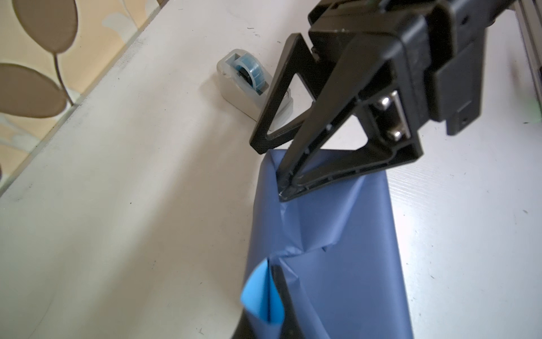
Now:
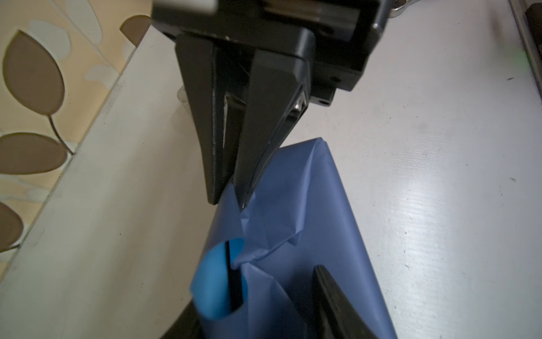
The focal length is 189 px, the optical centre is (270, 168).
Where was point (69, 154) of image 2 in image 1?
[69, 104]
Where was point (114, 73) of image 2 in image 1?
[133, 26]
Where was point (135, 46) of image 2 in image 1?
[160, 4]
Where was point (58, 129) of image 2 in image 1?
[61, 73]
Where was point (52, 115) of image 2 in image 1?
[59, 55]
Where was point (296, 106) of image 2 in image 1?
moved
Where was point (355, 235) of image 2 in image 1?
moved
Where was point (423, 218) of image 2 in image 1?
[448, 234]
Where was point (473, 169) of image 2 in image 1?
[492, 196]
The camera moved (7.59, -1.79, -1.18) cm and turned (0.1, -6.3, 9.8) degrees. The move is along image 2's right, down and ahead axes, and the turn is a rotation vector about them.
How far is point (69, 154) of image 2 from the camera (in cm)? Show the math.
Match in image 1: (69, 104)
Lens distortion: small
Corrected for the turn = (69, 104) rotated by (-0.1, 6.3, -9.8) degrees = (102, 141)
Shift in x = 102 − 69 = 33 px
Pixels from centre = 102 − 270 = -168 px
Depth = (focal length × move right − pixels from centre × move ahead) ÷ shift = (189 × 7.59 − (-168) × (-1.18)) ÷ 33 = (1434.51 − 198.24) ÷ 33 = 1236.27 ÷ 33 = 37.5 cm
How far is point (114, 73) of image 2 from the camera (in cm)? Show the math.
Match in image 1: (133, 26)
Lens distortion: small, but non-square pixels can throw off triangulation
Depth ≈ 42.7 cm
